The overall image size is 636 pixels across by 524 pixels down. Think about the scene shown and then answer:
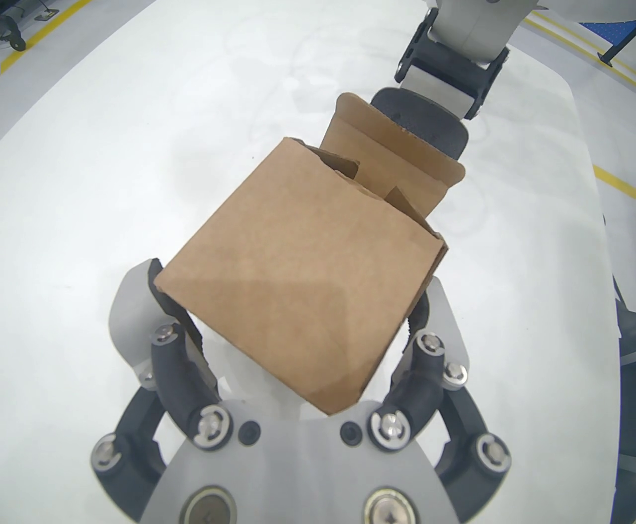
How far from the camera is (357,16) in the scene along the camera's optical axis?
29.2 centimetres

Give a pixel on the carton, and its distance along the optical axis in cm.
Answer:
(303, 277), 8.9 cm

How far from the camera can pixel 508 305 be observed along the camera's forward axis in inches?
7.53

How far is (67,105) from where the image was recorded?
193mm

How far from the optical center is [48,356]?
134 mm

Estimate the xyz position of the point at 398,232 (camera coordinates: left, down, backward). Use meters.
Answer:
(-0.040, -0.014, -0.101)

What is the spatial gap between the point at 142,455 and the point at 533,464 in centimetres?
25.0

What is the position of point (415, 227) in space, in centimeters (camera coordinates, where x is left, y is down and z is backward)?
(-4.9, -1.7, -10.3)

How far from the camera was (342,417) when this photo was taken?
61mm

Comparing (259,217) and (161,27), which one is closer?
(259,217)

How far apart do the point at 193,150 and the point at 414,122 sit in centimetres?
16.9

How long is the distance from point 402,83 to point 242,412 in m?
0.168

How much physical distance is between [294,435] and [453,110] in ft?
0.550

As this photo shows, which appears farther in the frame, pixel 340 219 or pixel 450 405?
pixel 340 219

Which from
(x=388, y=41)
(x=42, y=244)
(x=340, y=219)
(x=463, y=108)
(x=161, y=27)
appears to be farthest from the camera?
(x=388, y=41)

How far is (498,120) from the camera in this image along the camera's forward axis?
26.6 cm

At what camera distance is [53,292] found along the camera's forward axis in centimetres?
14.6

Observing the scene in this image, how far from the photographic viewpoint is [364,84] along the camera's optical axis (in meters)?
0.249
